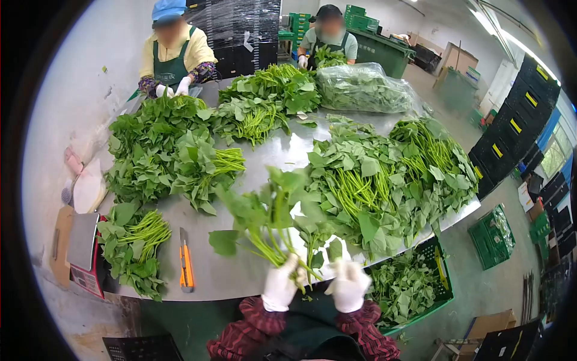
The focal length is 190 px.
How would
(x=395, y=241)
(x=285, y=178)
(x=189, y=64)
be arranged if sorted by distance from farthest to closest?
(x=189, y=64)
(x=395, y=241)
(x=285, y=178)

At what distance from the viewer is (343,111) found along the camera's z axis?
3.033 ft

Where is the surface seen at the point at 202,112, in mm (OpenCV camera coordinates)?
(-432, -325, 641)

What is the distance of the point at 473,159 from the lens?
43.12 inches

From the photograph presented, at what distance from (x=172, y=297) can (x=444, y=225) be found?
1.004 m

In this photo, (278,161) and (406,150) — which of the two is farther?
(278,161)

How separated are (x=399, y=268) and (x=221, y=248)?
80.9 cm

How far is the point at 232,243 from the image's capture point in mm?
345

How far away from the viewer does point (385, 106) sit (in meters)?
0.894

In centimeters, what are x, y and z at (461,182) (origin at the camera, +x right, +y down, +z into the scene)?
(53.3, -2.7, 46.0)

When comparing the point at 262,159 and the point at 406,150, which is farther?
the point at 262,159

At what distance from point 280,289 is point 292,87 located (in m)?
0.740

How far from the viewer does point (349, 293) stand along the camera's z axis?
0.296 meters

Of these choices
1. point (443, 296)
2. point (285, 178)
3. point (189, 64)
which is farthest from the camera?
point (189, 64)

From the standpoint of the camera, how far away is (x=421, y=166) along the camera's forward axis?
20.15 inches

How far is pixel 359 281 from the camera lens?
30.3 centimetres

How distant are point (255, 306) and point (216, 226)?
0.945 feet

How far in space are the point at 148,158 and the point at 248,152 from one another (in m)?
0.413

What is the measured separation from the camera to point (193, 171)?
47.7 cm

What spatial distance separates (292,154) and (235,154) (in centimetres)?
24.7

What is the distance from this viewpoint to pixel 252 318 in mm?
280

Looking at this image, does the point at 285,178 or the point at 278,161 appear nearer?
the point at 285,178

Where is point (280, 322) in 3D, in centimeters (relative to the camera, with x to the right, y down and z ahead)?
(-5.1, 27.5, 30.8)
